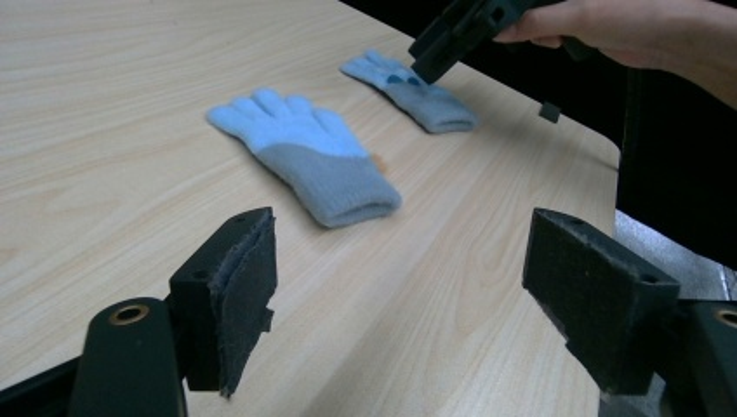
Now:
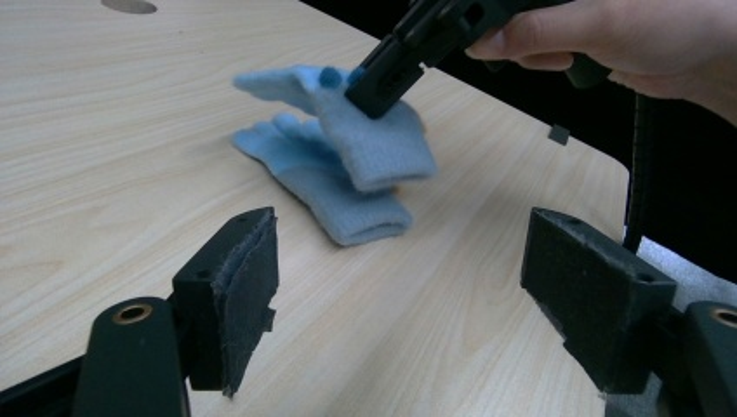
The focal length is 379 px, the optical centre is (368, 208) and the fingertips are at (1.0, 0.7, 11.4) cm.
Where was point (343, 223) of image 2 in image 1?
[328, 203]
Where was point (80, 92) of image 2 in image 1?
[38, 65]
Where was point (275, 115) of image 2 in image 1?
[255, 91]
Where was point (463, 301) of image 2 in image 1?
[454, 284]
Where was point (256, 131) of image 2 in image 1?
[234, 107]
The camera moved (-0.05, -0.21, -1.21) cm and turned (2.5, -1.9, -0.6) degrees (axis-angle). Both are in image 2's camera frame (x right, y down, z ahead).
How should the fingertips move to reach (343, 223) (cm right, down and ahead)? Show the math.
In image 1: (328, 203)
Lens distortion: small
Without the rotation = (328, 203) rotated by (-2.5, 1.9, 0.6) degrees = (341, 219)
Parallax in y = 219 - 223 = -4 px, too small to triangulate
Estimated depth ~ 20.6 cm
Right of the camera = (x - centre x) * depth / focal length = (343 - 368) * 20.6 / 379 = -1.4 cm
Down from the camera = (y - centre y) * depth / focal length = (223 - 208) * 20.6 / 379 = 0.8 cm
Offset = (right, down, depth) - fingertips = (-1.4, 0.8, 20.6) - (1.0, 0.7, 11.4) = (-2.4, 0.1, 9.2) cm
Between the fingers? no
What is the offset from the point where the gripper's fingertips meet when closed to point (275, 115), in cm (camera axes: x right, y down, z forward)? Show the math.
In image 1: (255, 91)
Lens distortion: small
Without the rotation = (255, 91) rotated by (-2.5, 1.9, 0.6) degrees = (271, 109)
Parallax in y = 109 - 115 = -6 px, too small to triangulate
Estimated depth ~ 28.8 cm
Right of the camera = (x - centre x) * depth / focal length = (275 - 368) * 28.8 / 379 = -7.1 cm
Down from the camera = (y - centre y) * depth / focal length = (115 - 208) * 28.8 / 379 = -7.1 cm
Offset = (right, down, depth) - fingertips = (-7.1, -7.1, 28.8) - (1.0, 0.7, 11.4) = (-8.1, -7.8, 17.4) cm
Between the fingers? no
